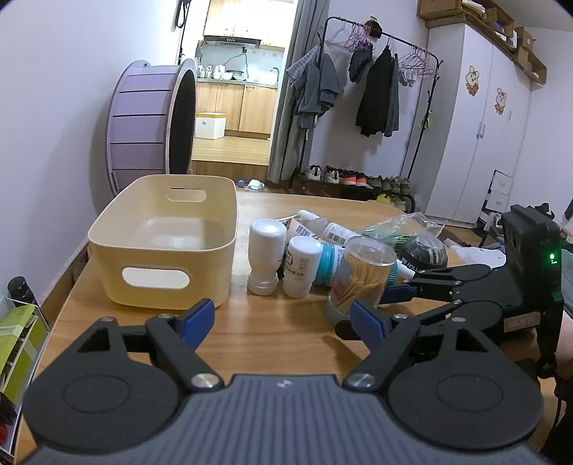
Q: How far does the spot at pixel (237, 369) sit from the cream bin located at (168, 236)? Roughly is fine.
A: 0.21m.
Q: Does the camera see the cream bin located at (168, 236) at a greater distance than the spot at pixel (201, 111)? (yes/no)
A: No.
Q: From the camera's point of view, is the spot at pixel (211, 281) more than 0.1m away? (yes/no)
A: Yes.
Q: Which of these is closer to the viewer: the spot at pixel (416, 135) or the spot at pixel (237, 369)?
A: The spot at pixel (237, 369).
